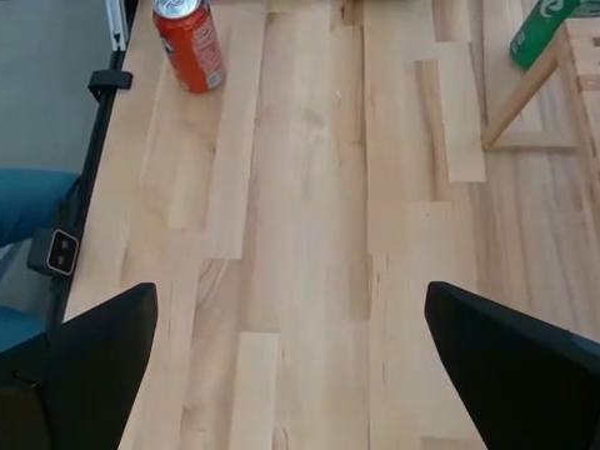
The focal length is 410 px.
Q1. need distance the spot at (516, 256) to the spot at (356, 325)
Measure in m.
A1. about 0.189 m

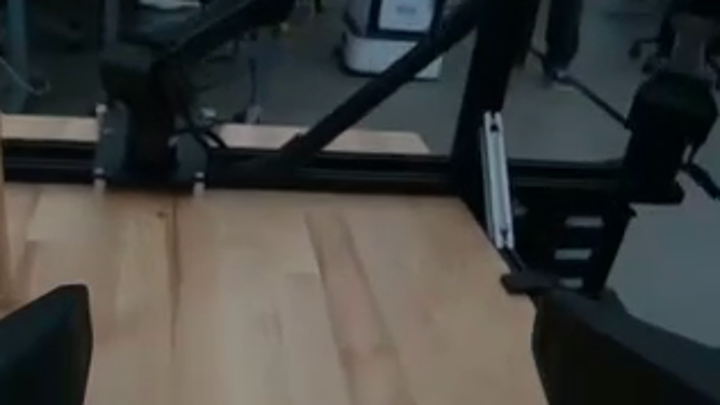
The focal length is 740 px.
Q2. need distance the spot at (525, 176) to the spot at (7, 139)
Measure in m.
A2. about 0.621 m

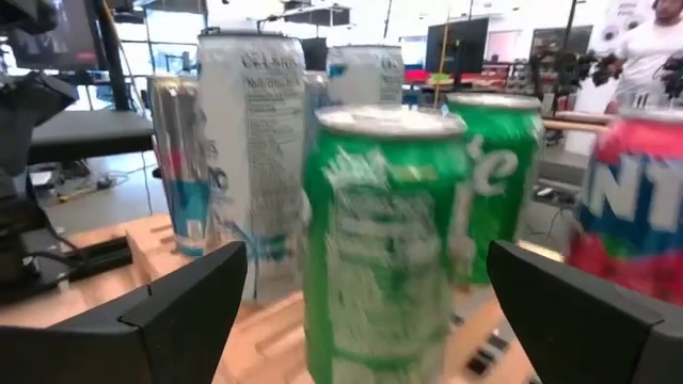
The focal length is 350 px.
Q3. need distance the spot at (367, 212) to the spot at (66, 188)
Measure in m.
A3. about 3.910 m

